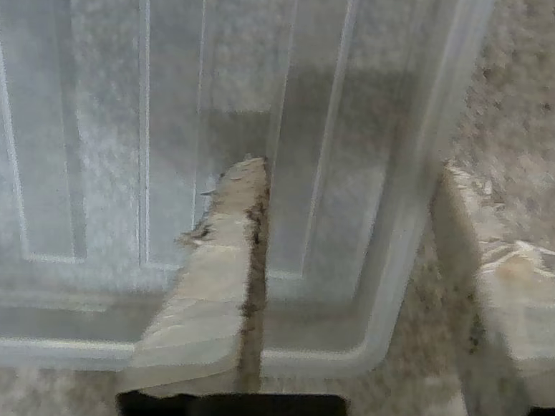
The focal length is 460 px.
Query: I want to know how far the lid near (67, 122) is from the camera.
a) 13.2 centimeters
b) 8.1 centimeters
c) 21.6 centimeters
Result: a
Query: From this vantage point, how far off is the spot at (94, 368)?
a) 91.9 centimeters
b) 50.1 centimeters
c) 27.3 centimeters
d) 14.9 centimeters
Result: d
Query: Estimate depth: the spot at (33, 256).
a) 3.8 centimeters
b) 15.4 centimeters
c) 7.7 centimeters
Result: b
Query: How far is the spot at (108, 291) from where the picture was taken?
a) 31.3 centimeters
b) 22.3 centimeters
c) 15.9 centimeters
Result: c
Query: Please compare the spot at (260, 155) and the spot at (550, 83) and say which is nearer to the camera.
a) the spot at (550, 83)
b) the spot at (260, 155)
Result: a
